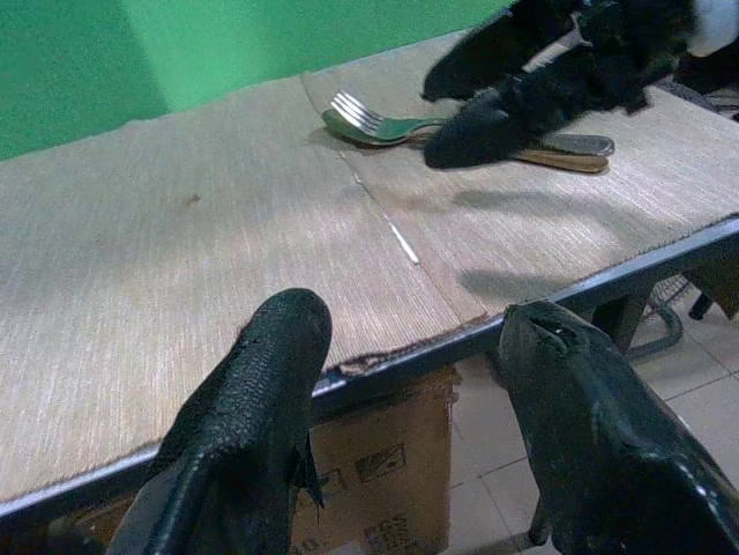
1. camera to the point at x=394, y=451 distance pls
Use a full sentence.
The point at x=394, y=451 appears at a camera distance of 44.7 centimetres.
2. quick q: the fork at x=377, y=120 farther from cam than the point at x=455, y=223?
yes
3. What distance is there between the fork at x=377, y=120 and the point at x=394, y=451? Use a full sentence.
The point at x=394, y=451 lies at a distance from the fork at x=377, y=120 of about 30.1 centimetres.
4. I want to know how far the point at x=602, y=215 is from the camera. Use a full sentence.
The point at x=602, y=215 has a depth from the camera of 24.8 centimetres.
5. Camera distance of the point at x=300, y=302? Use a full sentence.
The z-distance from the camera to the point at x=300, y=302 is 9.3 centimetres.
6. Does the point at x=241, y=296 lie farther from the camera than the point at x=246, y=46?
no
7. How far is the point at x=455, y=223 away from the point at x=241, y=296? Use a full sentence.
Measured in 3D, the distance from the point at x=455, y=223 to the point at x=241, y=296 is 11.9 centimetres.
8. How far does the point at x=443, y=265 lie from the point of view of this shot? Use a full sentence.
The estimated depth of the point at x=443, y=265 from the camera is 23.7 centimetres.
